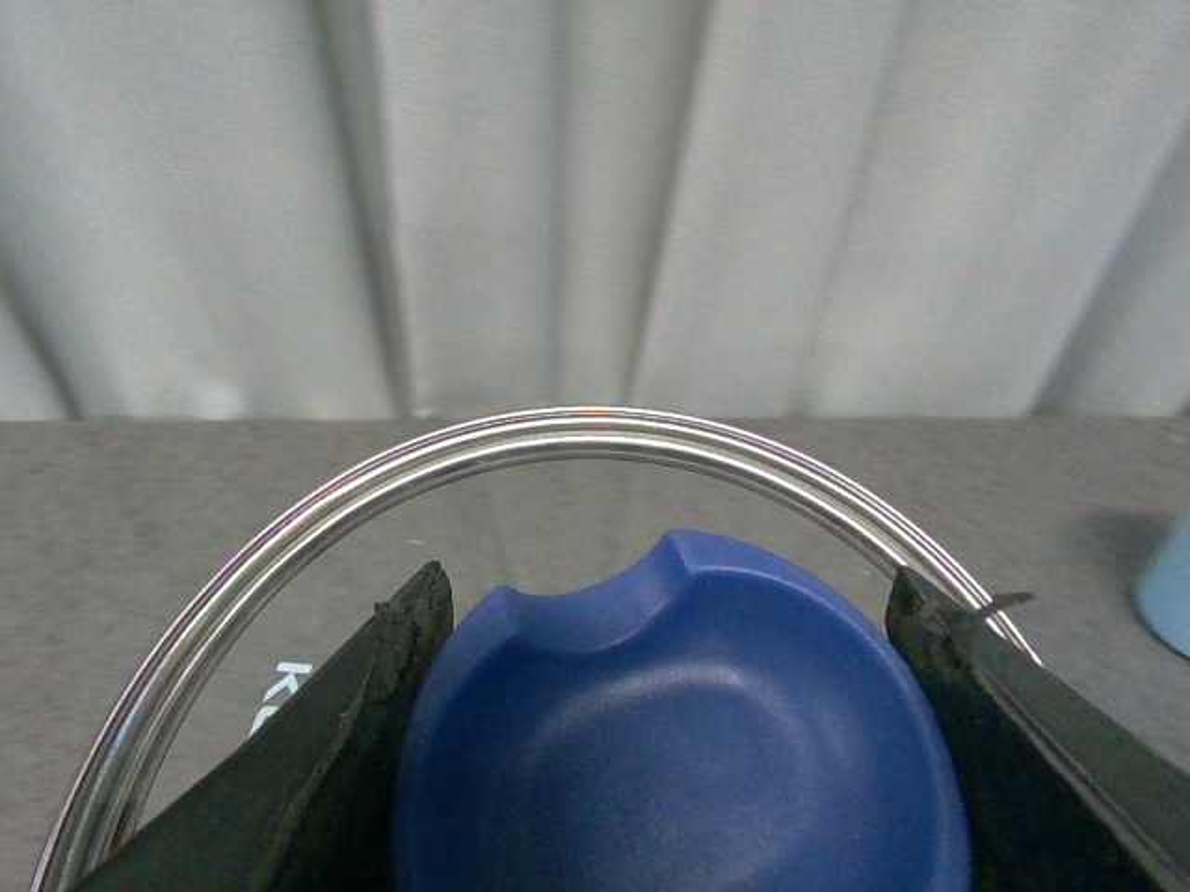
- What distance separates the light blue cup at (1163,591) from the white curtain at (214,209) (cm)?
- approx. 47.5 cm
